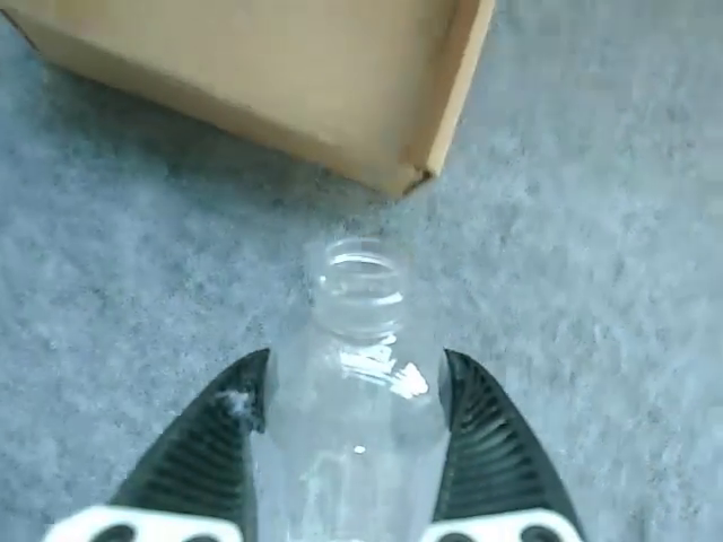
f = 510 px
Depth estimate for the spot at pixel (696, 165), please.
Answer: Around 247 millimetres.
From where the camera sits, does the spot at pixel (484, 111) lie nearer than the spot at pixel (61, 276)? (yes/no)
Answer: No.
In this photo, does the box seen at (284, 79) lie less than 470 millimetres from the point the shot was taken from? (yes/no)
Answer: Yes.
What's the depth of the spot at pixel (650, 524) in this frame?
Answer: 229 millimetres.
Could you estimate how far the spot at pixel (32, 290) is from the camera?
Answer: It's 190 millimetres away.
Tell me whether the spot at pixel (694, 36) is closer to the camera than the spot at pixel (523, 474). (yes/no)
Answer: No.
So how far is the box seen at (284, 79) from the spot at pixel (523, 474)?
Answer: I get 180 millimetres.
